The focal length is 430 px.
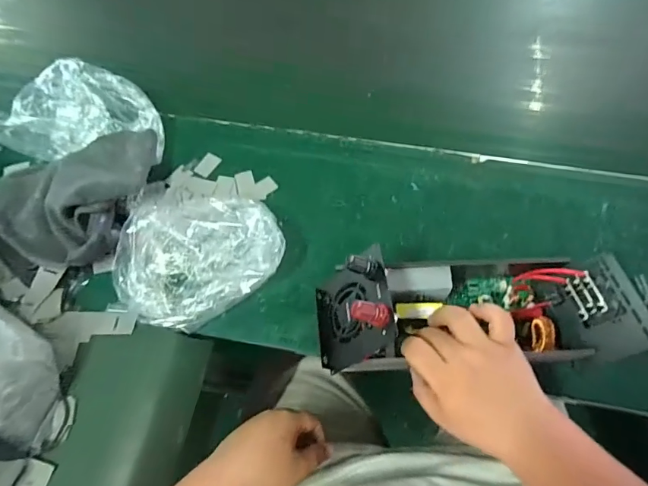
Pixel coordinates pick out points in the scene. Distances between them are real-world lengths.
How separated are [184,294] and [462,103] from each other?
117.7 cm

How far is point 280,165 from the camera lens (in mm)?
574

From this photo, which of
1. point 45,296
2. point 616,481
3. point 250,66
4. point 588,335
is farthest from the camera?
point 250,66

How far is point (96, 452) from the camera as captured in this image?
45.8 cm

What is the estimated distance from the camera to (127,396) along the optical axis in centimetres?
47.9

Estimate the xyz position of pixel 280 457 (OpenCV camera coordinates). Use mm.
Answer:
(-41, 207, 421)

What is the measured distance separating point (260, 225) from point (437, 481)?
35.5 centimetres

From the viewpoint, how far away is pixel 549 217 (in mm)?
504

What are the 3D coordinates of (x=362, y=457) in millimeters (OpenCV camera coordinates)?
(49, 269, 540)

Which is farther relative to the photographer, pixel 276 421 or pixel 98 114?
pixel 98 114

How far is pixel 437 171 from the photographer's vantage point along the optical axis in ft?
1.80

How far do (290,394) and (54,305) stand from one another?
341 mm

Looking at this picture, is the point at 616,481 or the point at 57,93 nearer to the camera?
the point at 616,481

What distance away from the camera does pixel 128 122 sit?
56.1 centimetres

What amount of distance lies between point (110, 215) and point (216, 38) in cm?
72.2

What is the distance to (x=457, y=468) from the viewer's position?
1.617ft

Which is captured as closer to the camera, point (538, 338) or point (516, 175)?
point (538, 338)

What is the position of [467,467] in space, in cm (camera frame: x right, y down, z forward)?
(16.8, 26.2, 49.2)

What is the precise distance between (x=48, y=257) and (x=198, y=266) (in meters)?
0.17

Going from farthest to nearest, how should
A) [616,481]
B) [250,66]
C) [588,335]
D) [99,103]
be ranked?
1. [250,66]
2. [99,103]
3. [588,335]
4. [616,481]

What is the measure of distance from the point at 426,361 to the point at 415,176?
0.863 ft

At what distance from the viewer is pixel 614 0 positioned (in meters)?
1.17

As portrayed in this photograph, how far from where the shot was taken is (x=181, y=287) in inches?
20.15
